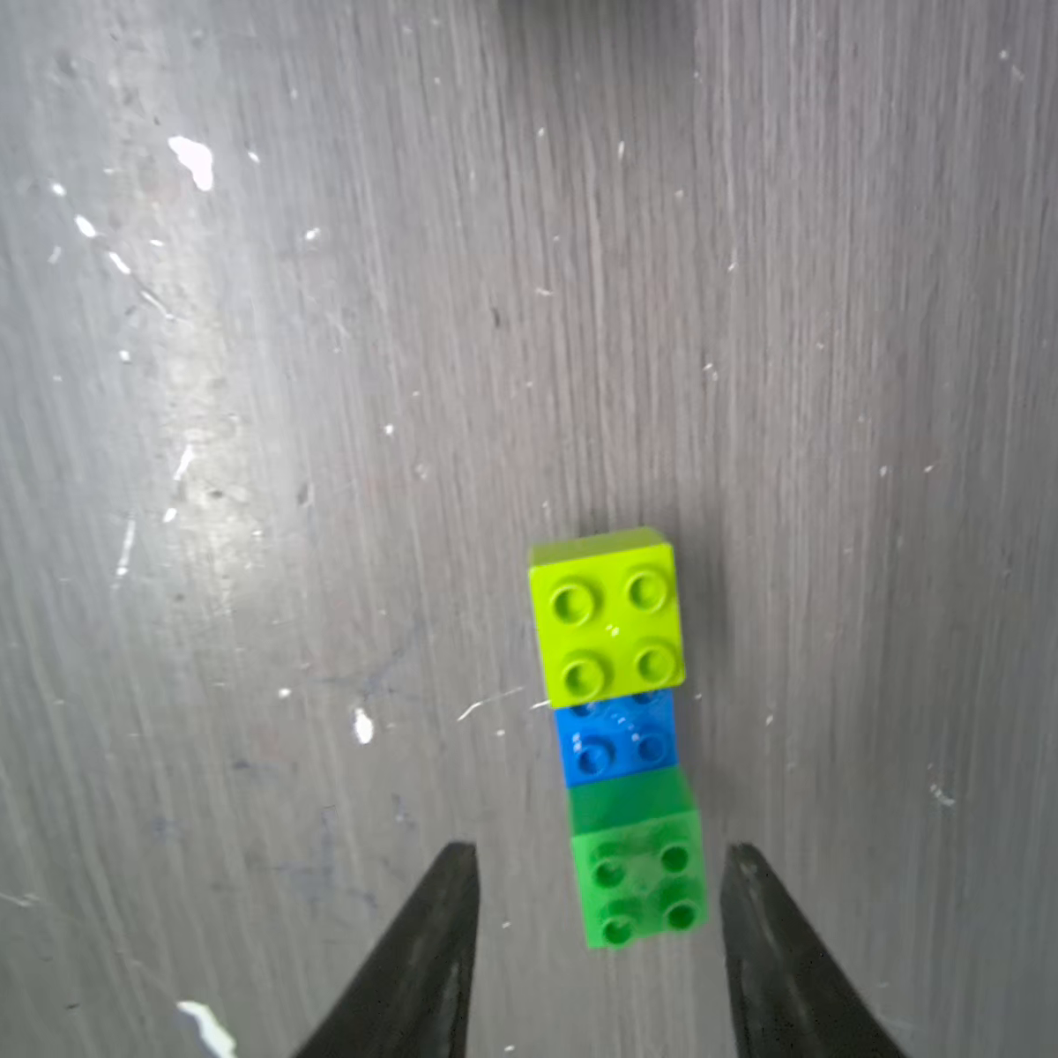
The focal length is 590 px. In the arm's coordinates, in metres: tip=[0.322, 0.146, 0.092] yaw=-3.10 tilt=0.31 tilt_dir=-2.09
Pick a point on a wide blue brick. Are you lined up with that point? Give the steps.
Wide blue brick: at (619, 741)
Spot straight below the gripper: (585, 702)
Error right in the image: about 0.009 m
Error up in the image: about -0.011 m
Image right, in the arm's axes = (cos(yaw), sin(yaw)) = (cos(-3.10), sin(-3.10)) = (-0.999, -0.042)
Image up, in the arm's axes = (-sin(yaw), cos(yaw)) = (0.042, -0.999)
Move = error right * image right + error up * image up = 0.009 * (-0.999, -0.042) + (-0.011) * (0.042, -0.999) = (-0.009, 0.011) m
Goal = tip + move = (0.322, 0.146) + (-0.009, 0.011) = (0.313, 0.157) m
Distance to move = sqrt((-0.009)^2 + 0.011^2) = 0.014 m
Lined up (within 0.02 m)? 0.014 < 0.02, so yes
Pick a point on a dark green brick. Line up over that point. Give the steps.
Dark green brick: at (641, 881)
Spot straight below the gripper: (585, 702)
Error right in the image: about 0.011 m
Error up in the image: about -0.038 m
Image right, in the arm's axes = (cos(yaw), sin(yaw)) = (cos(-3.10), sin(-3.10)) = (-0.999, -0.042)
Image up, in the arm's axes = (-sin(yaw), cos(yaw)) = (0.042, -0.999)
Move = error right * image right + error up * image up = 0.011 * (-0.999, -0.042) + (-0.038) * (0.042, -0.999) = (-0.013, 0.037) m
Goal = tip + move = (0.322, 0.146) + (-0.013, 0.037) = (0.309, 0.183) m
Distance to move = sqrt((-0.013)^2 + 0.037^2) = 0.039 m
Lined up before moving (within 0.02 m)? 0.039 >= 0.02, so no
